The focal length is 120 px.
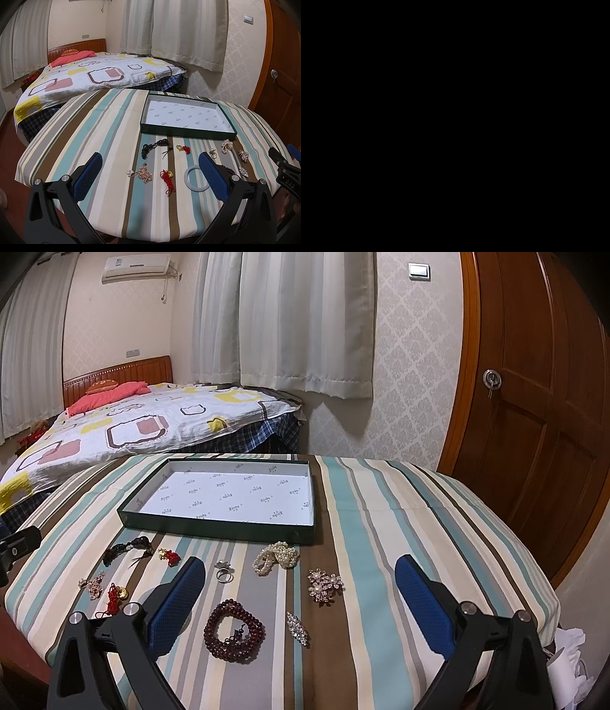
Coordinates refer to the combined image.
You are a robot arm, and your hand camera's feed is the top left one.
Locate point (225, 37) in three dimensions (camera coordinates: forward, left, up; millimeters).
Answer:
(626, -635, 706)

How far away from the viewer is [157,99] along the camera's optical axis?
1.637 ft

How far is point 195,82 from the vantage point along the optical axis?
1077 millimetres

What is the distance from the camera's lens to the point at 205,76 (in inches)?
37.91

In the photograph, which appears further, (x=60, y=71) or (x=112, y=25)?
(x=112, y=25)

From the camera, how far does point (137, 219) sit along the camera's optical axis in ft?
0.502

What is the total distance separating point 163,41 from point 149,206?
1347 mm

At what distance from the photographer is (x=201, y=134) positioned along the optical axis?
1.072 ft

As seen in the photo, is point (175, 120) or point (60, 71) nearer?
point (175, 120)

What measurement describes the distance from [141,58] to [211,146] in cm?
121.0

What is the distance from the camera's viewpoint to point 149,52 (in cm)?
129.7

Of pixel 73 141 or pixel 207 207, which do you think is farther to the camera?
pixel 73 141

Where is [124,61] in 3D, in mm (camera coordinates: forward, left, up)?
(1019, 257, 588)

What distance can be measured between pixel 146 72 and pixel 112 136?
0.711m

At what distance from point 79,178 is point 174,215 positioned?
0.194m

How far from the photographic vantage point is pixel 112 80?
70.5cm

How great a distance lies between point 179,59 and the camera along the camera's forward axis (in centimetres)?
98.2

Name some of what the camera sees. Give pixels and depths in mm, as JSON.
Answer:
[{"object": "gold charm", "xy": [168, 178], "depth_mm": 221}]
